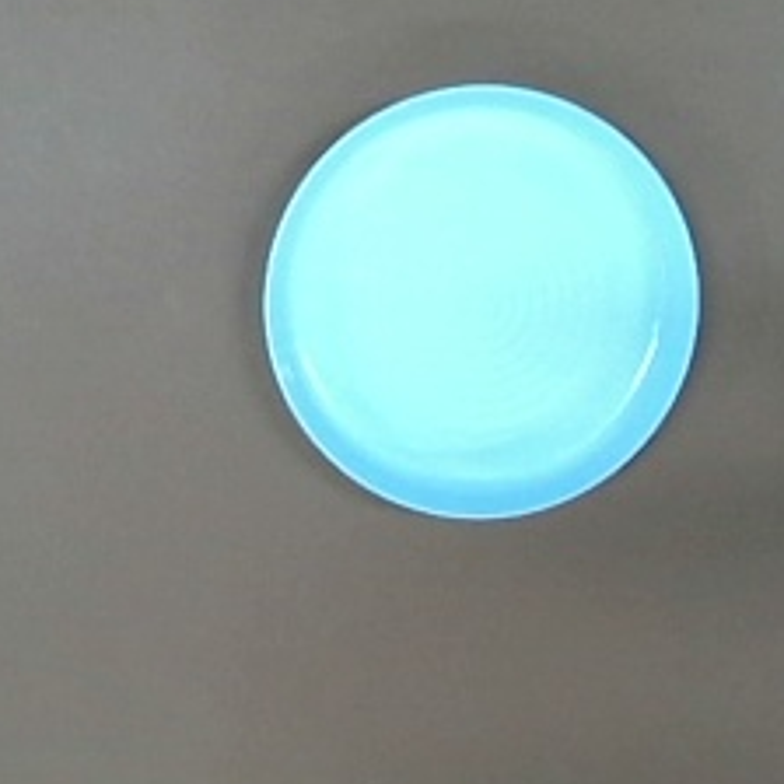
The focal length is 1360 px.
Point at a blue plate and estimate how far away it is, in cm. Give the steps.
Position in the image: (481, 302)
Endpoints: (264, 302), (698, 302)
Size in pixels = 698 − 264 = 434 px
True size ≈ 18.6 cm
Depth = focal length × true size ÷ size in pixels = 1360 × 18.6 ÷ 434 = 58.3 cm
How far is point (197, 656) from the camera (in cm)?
62.5
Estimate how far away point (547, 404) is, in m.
0.598
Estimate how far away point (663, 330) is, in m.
0.585
